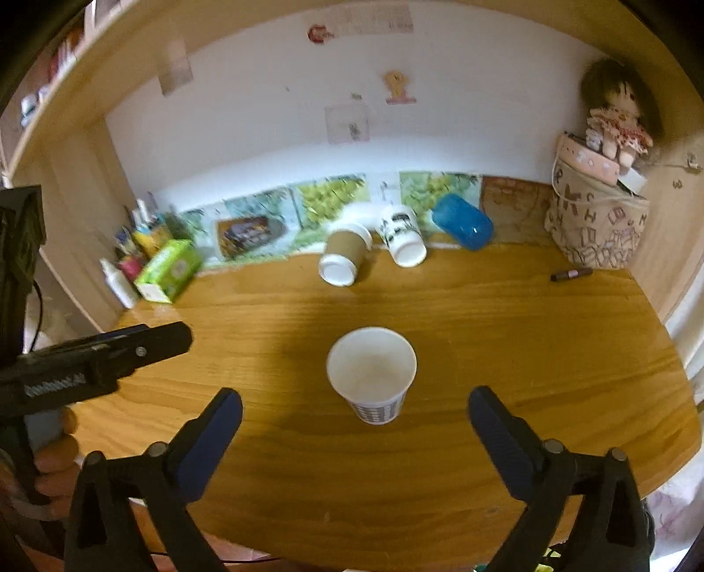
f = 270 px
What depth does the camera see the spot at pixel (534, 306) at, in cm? Roughly 33.1 centimeters.
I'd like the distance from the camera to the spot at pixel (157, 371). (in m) Roughly 0.335 meters from the viewpoint.
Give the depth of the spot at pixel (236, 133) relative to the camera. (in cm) Somewhere near 38.8 centimeters.
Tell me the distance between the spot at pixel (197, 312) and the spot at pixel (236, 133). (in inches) It's about 13.2 inches.
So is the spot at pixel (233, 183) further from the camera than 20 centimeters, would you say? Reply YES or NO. YES
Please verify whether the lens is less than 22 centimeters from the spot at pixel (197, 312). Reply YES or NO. NO
